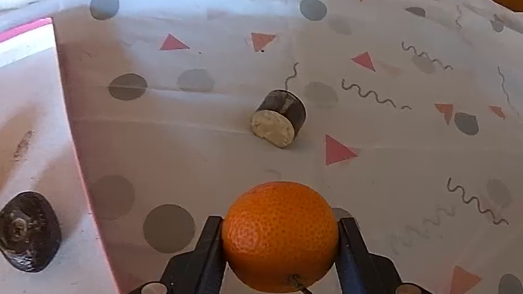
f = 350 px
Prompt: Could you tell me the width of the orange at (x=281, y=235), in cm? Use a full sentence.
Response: The orange at (x=281, y=235) has a width of 3.5 centimeters.

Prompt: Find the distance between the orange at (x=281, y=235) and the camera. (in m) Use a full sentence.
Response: Looking through the camera, the orange at (x=281, y=235) is about 0.094 meters away.

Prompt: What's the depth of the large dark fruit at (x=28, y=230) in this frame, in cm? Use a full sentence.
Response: In this image, the depth of the large dark fruit at (x=28, y=230) is roughly 14.1 centimeters.

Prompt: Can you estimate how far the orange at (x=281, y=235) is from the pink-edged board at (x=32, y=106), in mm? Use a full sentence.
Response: The orange at (x=281, y=235) lies at a distance from the pink-edged board at (x=32, y=106) of about 231 millimeters.

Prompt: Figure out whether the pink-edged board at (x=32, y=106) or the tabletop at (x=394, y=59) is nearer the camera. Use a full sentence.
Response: In this photo, of the tabletop at (x=394, y=59) and the pink-edged board at (x=32, y=106), the one closer to the camera is the pink-edged board.

